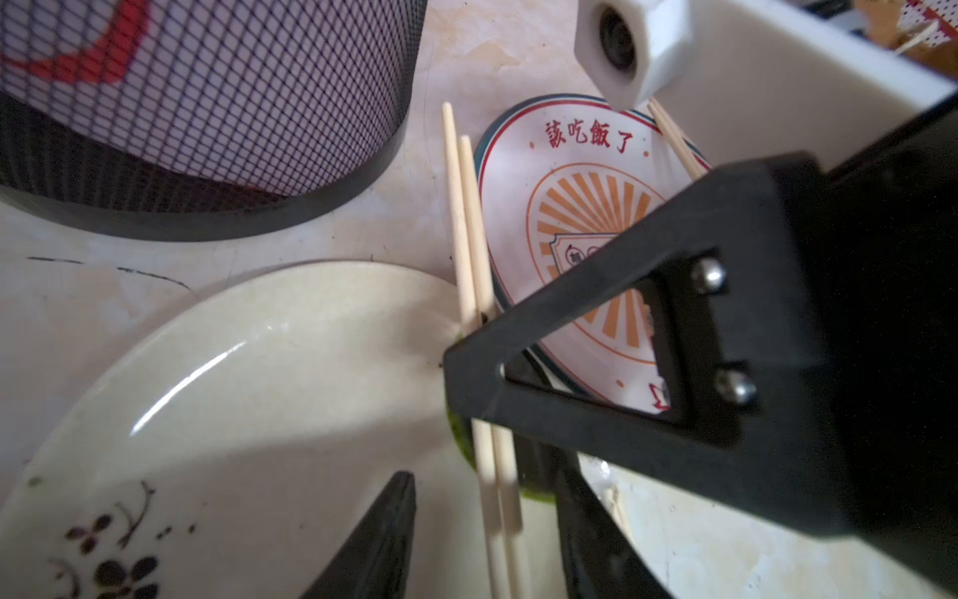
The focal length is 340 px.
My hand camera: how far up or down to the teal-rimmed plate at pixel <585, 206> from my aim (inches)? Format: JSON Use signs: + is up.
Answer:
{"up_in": 1.6}
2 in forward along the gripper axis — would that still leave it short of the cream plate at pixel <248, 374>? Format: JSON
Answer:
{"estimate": false}
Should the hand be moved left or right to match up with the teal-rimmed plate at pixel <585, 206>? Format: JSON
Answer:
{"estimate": "right"}
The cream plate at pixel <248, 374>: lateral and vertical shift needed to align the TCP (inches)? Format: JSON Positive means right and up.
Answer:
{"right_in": -3.1, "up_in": 0.6}
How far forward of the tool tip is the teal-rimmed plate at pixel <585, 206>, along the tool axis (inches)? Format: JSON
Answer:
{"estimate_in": 5.5}
